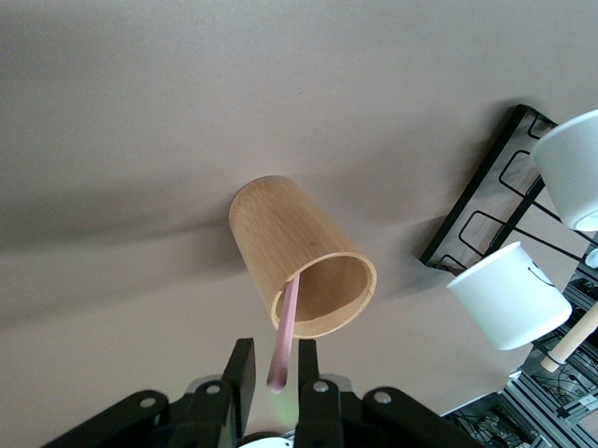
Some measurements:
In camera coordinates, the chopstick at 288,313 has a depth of 20 centimeters.
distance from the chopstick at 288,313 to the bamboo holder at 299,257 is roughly 5 centimeters
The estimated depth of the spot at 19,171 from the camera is 25 centimeters.
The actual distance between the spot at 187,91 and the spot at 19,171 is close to 13 centimeters.
